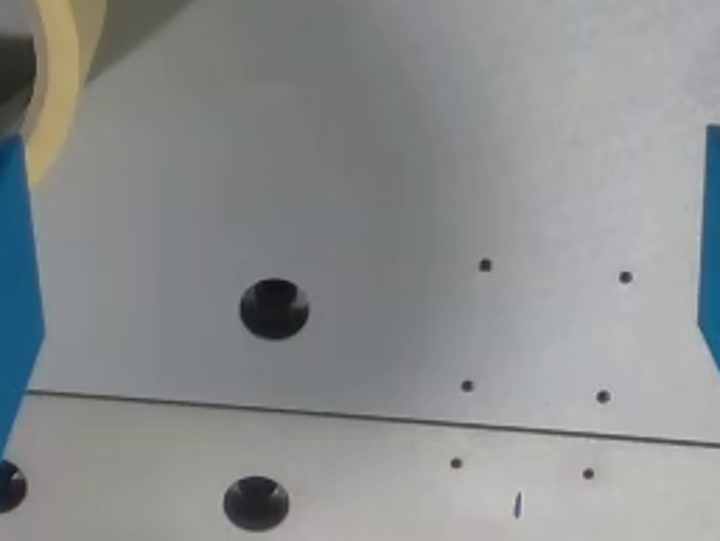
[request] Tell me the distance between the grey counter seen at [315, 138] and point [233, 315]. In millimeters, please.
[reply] Somewhere around 54 millimeters.
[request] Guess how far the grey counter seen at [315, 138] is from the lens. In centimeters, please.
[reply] I'd say 40.9 centimeters.
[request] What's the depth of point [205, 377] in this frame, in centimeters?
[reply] 44.2 centimeters or so.
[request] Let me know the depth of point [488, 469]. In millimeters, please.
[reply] Roughly 455 millimeters.
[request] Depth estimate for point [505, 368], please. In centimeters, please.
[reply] 44.1 centimeters or so.
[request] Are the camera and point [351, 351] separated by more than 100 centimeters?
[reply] Nope.
